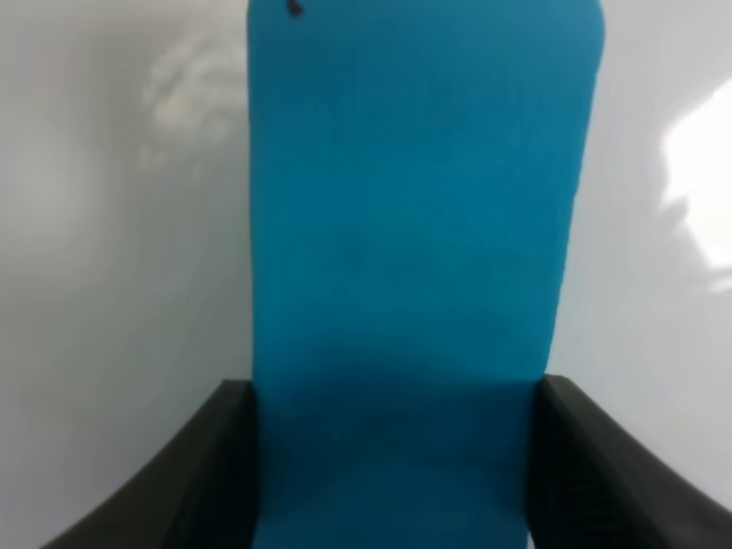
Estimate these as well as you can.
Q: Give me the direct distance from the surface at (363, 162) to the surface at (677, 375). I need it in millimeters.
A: Around 135 millimeters
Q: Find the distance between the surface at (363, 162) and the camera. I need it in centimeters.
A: Around 10.2 centimeters
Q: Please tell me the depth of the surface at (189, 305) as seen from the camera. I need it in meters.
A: Around 0.192 meters
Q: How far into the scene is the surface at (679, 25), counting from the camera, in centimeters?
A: Around 17.2 centimeters
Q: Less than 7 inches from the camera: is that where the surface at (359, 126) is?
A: Yes
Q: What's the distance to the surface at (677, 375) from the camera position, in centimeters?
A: Around 19.5 centimeters
